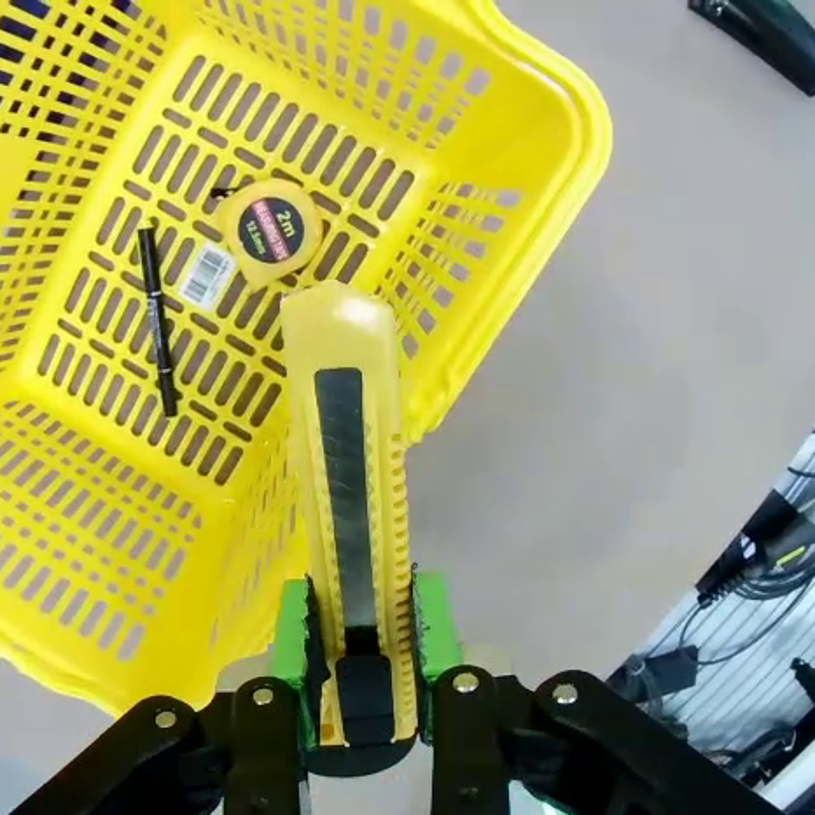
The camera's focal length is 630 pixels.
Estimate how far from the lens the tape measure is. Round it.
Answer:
Roughly 0.36m.
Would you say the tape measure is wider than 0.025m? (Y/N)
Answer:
Y.
